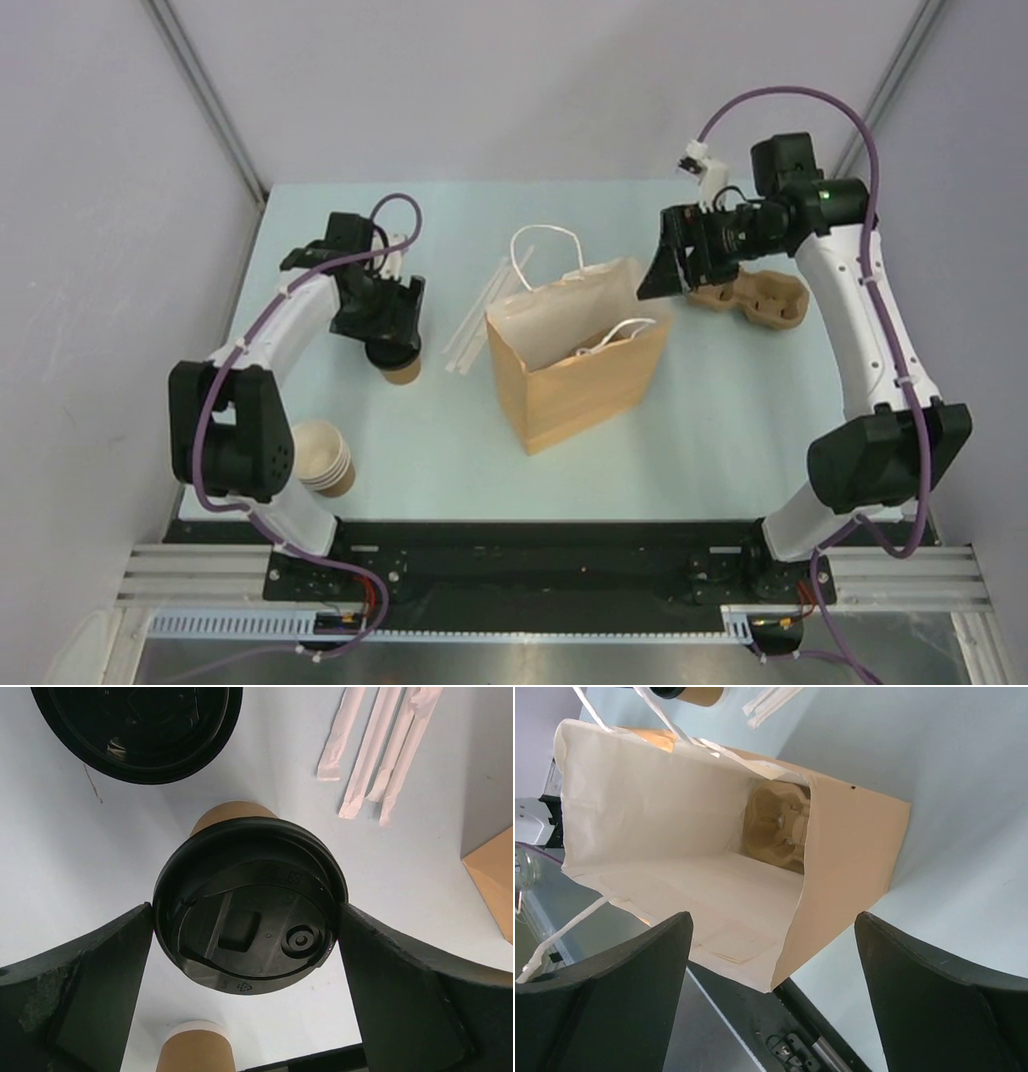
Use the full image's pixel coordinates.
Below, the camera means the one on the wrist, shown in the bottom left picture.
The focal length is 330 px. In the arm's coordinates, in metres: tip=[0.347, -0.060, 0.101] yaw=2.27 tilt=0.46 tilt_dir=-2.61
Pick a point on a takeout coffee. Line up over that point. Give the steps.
Takeout coffee: at (252, 939)
Where the gripper would land: (242, 910)
Gap right in the image ≈ 0.004 m
Gap up in the image ≈ -0.006 m
Image right, in the arm's axes = (cos(yaw), sin(yaw)) = (cos(2.27), sin(2.27)) = (-0.644, 0.765)
Image up, in the arm's axes = (-sin(yaw), cos(yaw)) = (-0.765, -0.644)
Move = gap right × image right + gap up × image up = 0.004 × (-0.644, 0.765) + (-0.006) × (-0.765, -0.644) = (0.002, 0.007) m
Target = tip + move = (0.347, -0.060) + (0.002, 0.007) = (0.349, -0.053) m
Length of the move = √(0.002² + 0.007²) = 0.007 m
Lined up before moving (within 0.02 m)? 0.007 < 0.02, so yes
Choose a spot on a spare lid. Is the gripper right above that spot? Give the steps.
Spare lid: at (135, 716)
Where the gripper would land: (242, 910)
Gap right in the image ≈ -0.047 m
Gap up in the image ≈ 0.081 m
Image right, in the arm's axes = (cos(yaw), sin(yaw)) = (cos(2.27), sin(2.27)) = (-0.644, 0.765)
Image up, in the arm's axes = (-sin(yaw), cos(yaw)) = (-0.765, -0.644)
Move = gap right × image right + gap up × image up = -0.047 × (-0.644, 0.765) + 0.081 × (-0.765, -0.644) = (-0.032, -0.088) m
Target = tip + move = (0.347, -0.060) + (-0.032, -0.088) = (0.315, -0.148) m
Length of the move = √((-0.032)² + (-0.088)²) = 0.094 m
Lined up (within 0.02 m)? 0.094 ≥ 0.02, so no
